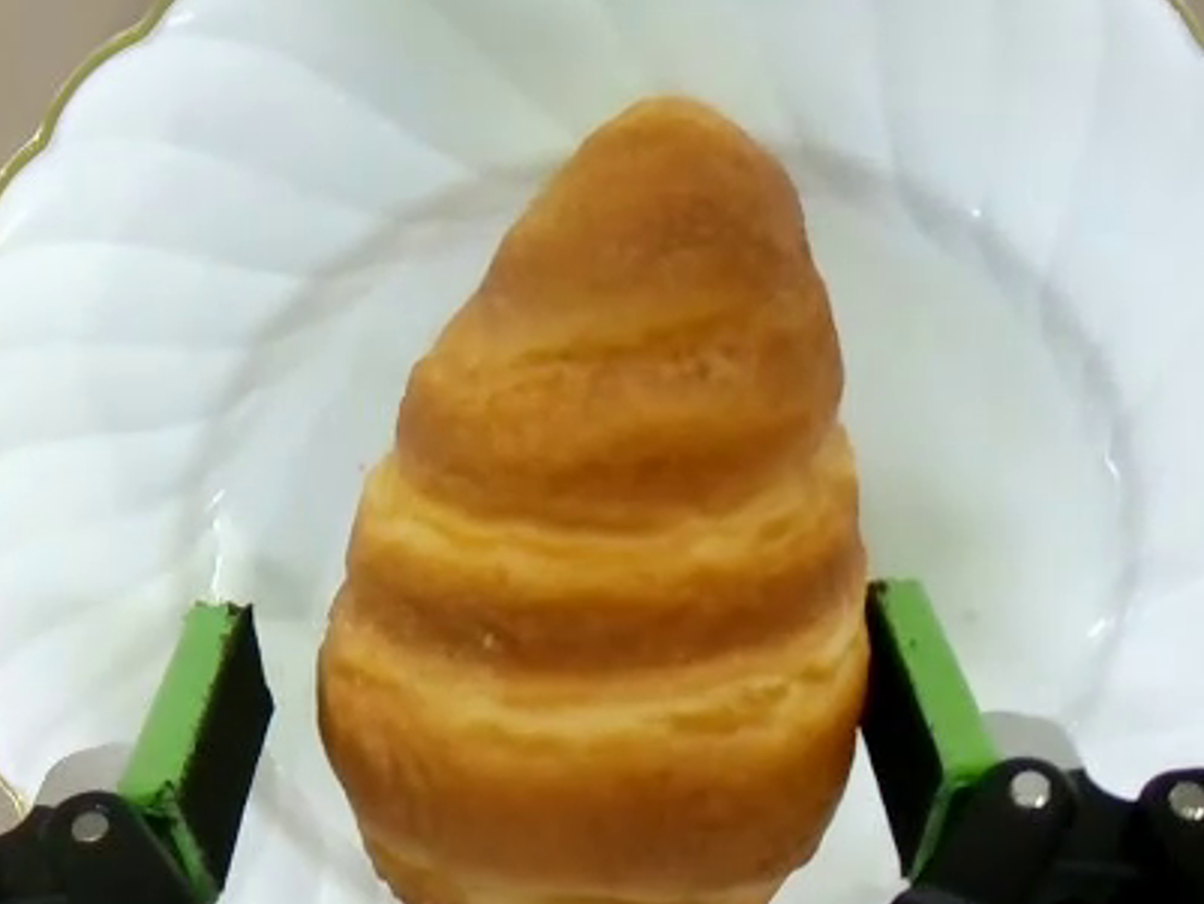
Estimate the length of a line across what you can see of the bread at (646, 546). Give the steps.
Physical size ≈ 5.9 cm
Edge pixels: (349, 546), (863, 546)
Size in pixels = 863 − 349 = 514 px
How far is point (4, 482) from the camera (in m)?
0.142
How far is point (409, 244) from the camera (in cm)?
13.1
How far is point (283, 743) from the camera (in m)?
0.161
